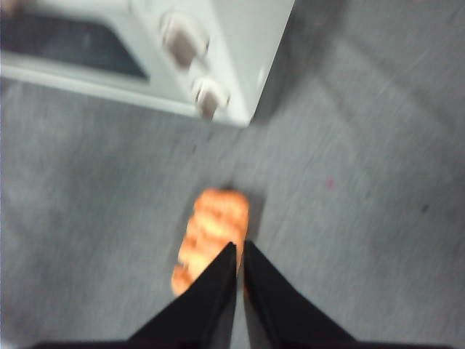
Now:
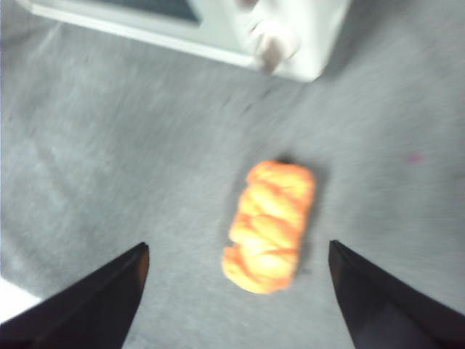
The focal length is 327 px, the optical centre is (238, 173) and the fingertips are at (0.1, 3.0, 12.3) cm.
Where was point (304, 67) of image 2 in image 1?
[237, 114]
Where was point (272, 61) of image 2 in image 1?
[210, 109]
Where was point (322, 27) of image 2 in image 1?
[246, 82]
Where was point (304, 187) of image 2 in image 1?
[241, 211]
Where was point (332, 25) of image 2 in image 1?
[258, 82]
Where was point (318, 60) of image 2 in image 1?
[247, 108]
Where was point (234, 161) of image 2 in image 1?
[183, 193]
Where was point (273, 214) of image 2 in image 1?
[215, 235]
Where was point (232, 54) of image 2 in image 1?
[178, 104]
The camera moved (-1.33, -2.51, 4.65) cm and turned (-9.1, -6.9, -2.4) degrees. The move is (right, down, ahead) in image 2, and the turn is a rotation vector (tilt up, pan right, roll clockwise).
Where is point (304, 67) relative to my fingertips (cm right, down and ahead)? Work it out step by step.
In image 1: (237, 114)
Lens distortion: small
Without the rotation = (237, 114) rotated by (9.1, 6.9, 2.4) degrees = (281, 58)
Parallax in x = 281 − 304 = -23 px
Pixels from centre = 281 − 238 = 43 px
Depth = (focal length × move right − pixels from centre × move ahead) / parallax = (327 × (-1.33) − 43 × 4.65) / (-23) = (-434.91 − 199.95) / (-23) = -634.86 / (-23) = 27.6 cm
Right of the camera = (x − centre x) × depth / focal length = (304 − 238) × 27.6 / 327 = 5.6 cm
Down from the camera = (y − centre y) × depth / focal length = (67 − 173) × 27.6 / 327 = -8.9 cm
Offset = (right, down, depth) − fingertips = (5.6, -8.9, 27.6) − (0.1, 3.0, 12.3) = (5.5, -11.9, 15.3) cm
Between the fingers? no
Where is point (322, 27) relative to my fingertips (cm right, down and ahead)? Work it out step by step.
In image 1: (246, 82)
Lens distortion: small
Without the rotation = (246, 82) rotated by (9.1, 6.9, 2.4) degrees = (293, 23)
Parallax in x = 293 − 322 = -29 px
Pixels from centre = 293 − 238 = 55 px
Depth = (focal length × move right − pixels from centre × move ahead) / parallax = (327 × (-1.33) − 55 × 4.65) / (-29) = (-434.91 − 255.75) / (-29) = -690.66 / (-29) = 23.8 cm
Right of the camera = (x − centre x) × depth / focal length = (322 − 238) × 23.8 / 327 = 6.1 cm
Down from the camera = (y − centre y) × depth / focal length = (27 − 173) × 23.8 / 327 = -10.6 cm
Offset = (right, down, depth) − fingertips = (6.1, -10.6, 23.8) − (0.1, 3.0, 12.3) = (6.0, -13.6, 11.5) cm
Between the fingers? no
